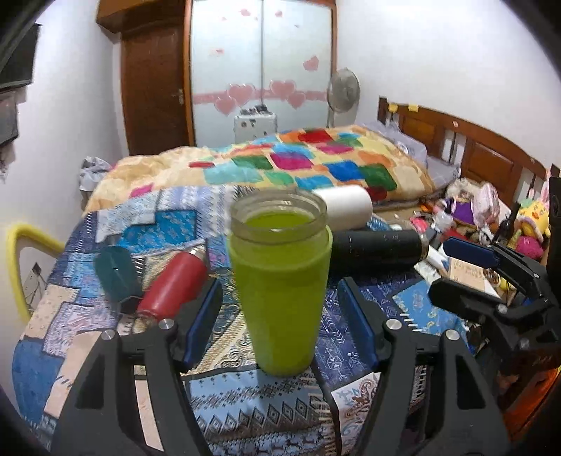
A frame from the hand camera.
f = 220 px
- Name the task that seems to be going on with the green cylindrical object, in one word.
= Grasping
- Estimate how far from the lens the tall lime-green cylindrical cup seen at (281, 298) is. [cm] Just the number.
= 11.4
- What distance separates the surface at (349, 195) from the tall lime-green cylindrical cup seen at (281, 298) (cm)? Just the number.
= 29.3
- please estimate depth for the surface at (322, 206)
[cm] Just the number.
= 11.7
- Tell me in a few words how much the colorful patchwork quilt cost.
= Can't tell from the photo.
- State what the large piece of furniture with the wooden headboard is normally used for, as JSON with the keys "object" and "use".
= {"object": "bed", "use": "sleeping"}
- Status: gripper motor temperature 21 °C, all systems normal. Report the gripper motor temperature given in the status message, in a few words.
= 21 °C
